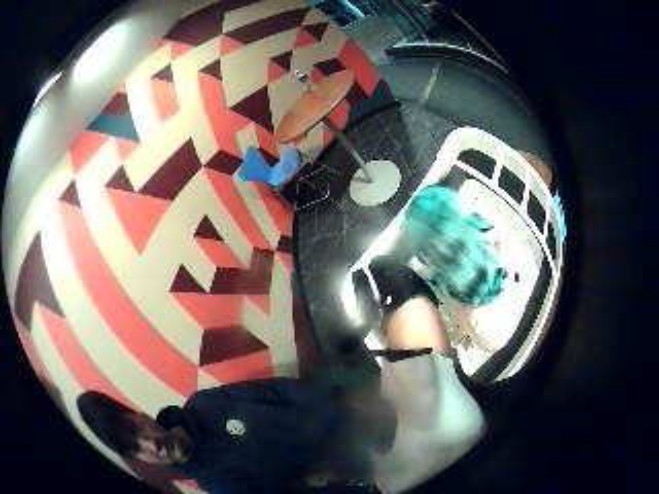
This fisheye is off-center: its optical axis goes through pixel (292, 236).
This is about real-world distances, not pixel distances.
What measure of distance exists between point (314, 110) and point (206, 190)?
121.3 cm

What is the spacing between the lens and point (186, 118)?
4.012 feet

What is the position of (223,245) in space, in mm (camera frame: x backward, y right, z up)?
(-1368, -619, -89)

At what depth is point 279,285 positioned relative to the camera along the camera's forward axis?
1.59 metres

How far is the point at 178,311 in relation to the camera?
2.643 ft

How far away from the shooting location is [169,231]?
1048 millimetres

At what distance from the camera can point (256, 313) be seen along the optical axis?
121.8 centimetres

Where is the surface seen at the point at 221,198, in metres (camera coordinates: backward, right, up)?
(-1.548, -0.734, 0.390)

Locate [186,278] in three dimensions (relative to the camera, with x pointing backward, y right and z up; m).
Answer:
(-0.981, -0.752, -0.305)

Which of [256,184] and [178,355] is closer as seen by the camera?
[178,355]

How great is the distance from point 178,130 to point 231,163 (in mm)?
712

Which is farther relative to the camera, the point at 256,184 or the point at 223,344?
the point at 256,184

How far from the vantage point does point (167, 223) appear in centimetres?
106.2

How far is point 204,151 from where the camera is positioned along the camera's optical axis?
1.46 meters

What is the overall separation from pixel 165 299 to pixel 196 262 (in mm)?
378

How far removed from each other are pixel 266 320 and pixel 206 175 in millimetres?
1519

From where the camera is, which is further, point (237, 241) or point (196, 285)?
point (237, 241)

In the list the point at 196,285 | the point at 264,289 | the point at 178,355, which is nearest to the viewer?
the point at 178,355

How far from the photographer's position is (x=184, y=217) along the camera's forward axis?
1193 mm

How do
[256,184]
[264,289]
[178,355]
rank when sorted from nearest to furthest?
[178,355] < [264,289] < [256,184]

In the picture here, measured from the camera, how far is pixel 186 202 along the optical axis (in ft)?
4.11

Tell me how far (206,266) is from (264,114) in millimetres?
1855

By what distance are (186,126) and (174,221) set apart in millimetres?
1052
